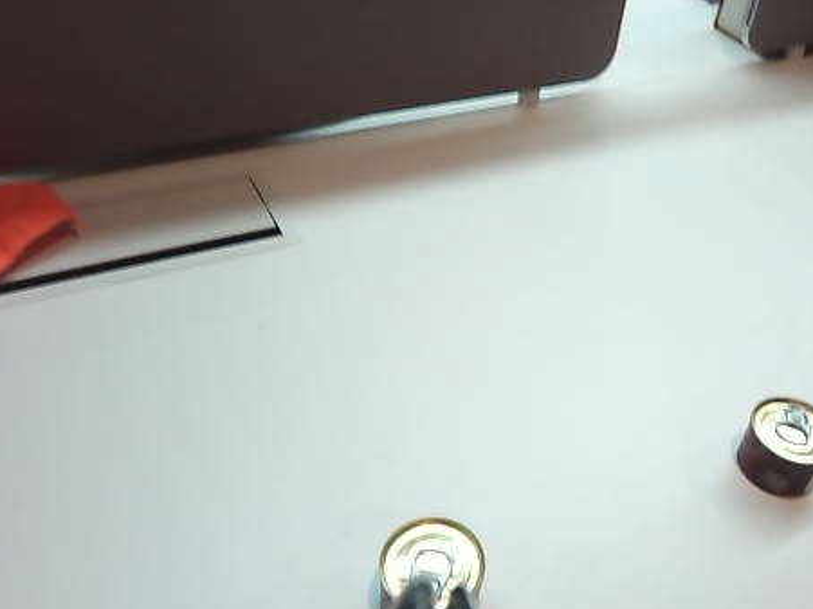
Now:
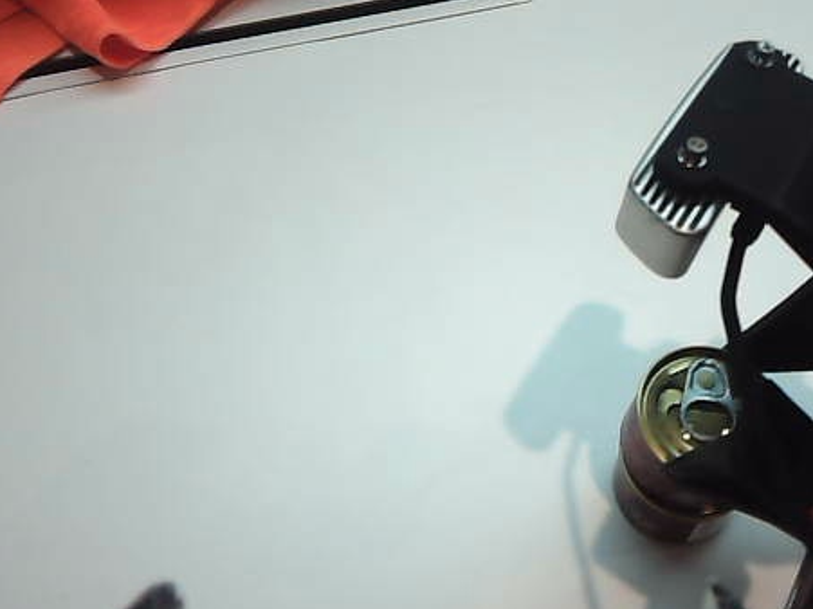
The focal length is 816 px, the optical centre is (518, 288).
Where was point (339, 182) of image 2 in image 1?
[130, 396]
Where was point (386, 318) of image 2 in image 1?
[172, 503]
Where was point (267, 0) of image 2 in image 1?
[66, 254]
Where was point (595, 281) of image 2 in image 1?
[355, 453]
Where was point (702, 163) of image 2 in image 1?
moved
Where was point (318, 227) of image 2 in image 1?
[109, 435]
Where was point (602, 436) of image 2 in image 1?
[363, 575]
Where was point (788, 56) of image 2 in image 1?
moved
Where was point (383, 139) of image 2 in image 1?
[169, 358]
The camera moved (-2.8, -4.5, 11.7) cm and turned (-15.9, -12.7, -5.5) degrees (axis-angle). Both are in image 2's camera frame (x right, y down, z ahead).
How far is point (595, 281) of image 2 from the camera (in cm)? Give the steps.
Match in image 1: (355, 453)
Lens distortion: small
With the camera's turn undone = (355, 453) rotated by (15.9, 12.7, 5.5) degrees = (536, 215)
Shift in y = 215 - 281 = -66 px
Pixels from centre = 215 - 288 = -73 px
Depth = (focal length · move down - pixels from centre · move ahead) / shift = (816 · (-4.5) - (-73) · 11.7) / (-66) = (-3672 - (-854.1)) / (-66) = -2817.9 / (-66) = 42.7 cm
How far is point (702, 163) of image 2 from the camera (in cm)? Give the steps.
Match in image 1: it moved, so can't triangulate
Depth ≈ 20.2 cm
